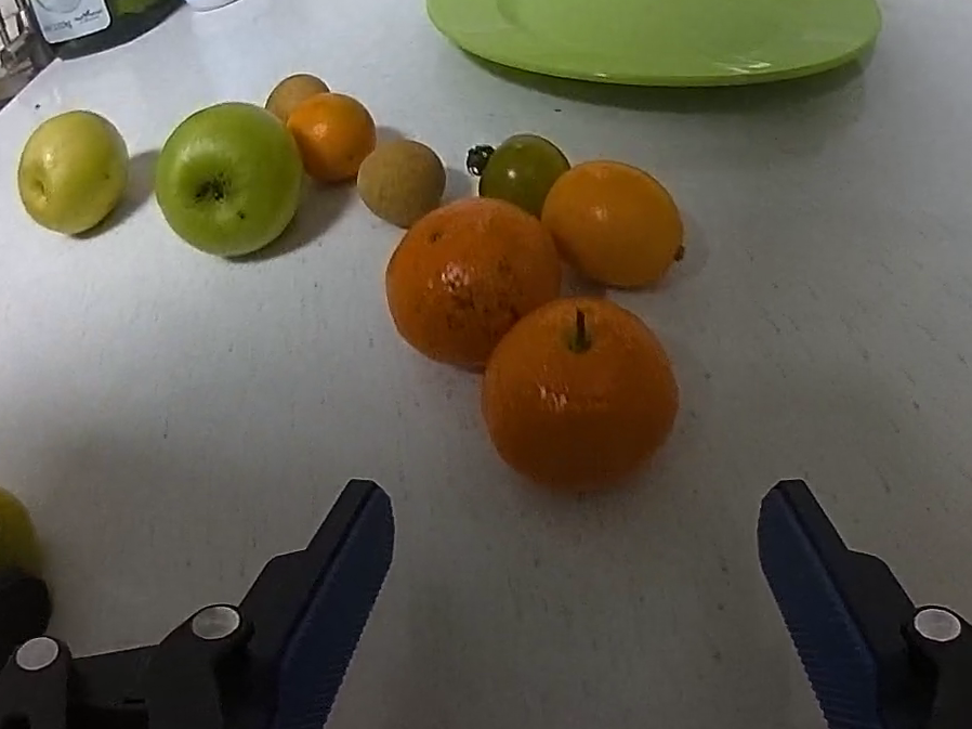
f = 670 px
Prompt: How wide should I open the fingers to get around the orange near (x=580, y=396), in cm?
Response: roughly 4.0 cm

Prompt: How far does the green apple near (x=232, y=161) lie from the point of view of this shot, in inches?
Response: roughly 7.0 in

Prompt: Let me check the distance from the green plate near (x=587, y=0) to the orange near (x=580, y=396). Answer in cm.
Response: roughly 26.0 cm

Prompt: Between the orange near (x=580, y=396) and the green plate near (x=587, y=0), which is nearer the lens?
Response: the orange

